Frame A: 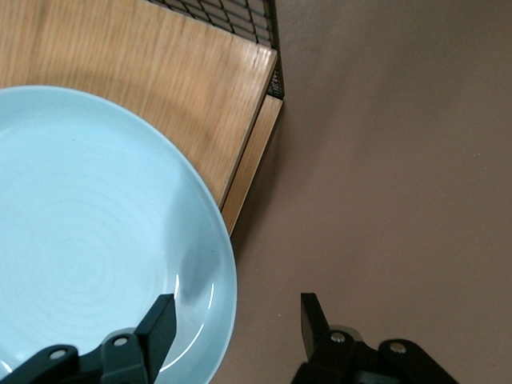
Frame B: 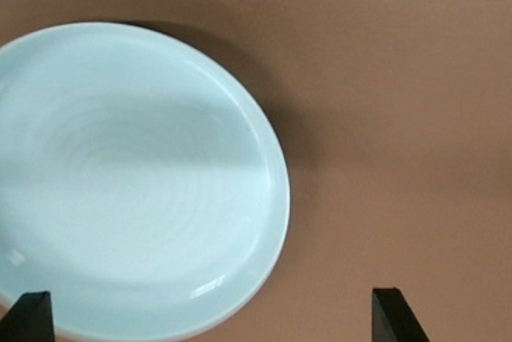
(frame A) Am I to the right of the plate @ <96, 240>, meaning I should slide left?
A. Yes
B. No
A
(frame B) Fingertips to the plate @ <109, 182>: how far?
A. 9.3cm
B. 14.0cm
B
